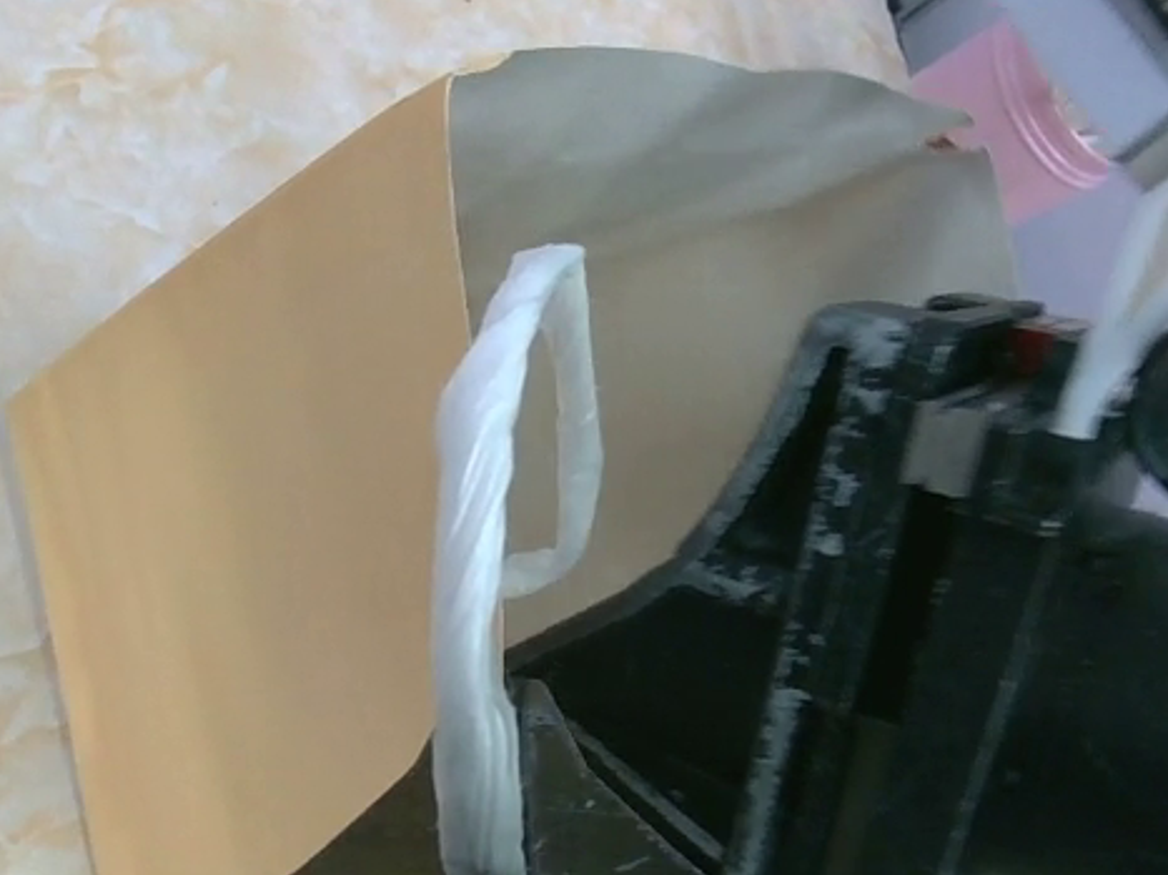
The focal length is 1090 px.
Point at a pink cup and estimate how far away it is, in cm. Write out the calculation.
Pixel: (983, 78)
Opposite edges: (956, 49), (1062, 198)
Span in pixels = √((1062 - 956)² + (198 - 49)²) = 183 px
True span ≈ 9.8 cm
Depth = focal length · true span / span in pixels = 1090 · 9.8 / 183 = 58.4 cm
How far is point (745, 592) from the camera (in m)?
0.147
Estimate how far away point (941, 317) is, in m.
0.126
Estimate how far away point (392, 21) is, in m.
0.524
